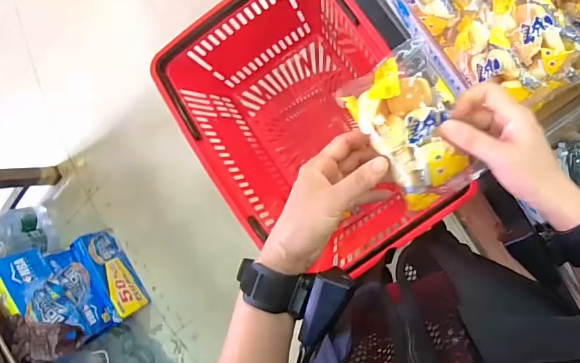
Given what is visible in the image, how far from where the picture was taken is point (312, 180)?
34.8cm

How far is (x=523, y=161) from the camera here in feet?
0.953

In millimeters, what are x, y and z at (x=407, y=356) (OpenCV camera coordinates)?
(75, 118, 258)

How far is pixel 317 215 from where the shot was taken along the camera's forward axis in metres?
0.333

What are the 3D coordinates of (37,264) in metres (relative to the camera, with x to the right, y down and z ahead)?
(-0.820, 0.229, 1.141)

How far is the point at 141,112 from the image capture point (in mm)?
1511

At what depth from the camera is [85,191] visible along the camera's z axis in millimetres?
1642

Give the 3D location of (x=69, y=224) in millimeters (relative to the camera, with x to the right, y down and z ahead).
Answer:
(-1003, 164, 1698)

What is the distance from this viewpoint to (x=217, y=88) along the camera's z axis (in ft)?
2.717

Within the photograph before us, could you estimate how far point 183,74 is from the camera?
0.720 m

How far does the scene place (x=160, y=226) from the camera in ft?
5.055

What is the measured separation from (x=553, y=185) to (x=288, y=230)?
0.216 m

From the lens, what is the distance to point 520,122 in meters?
0.293
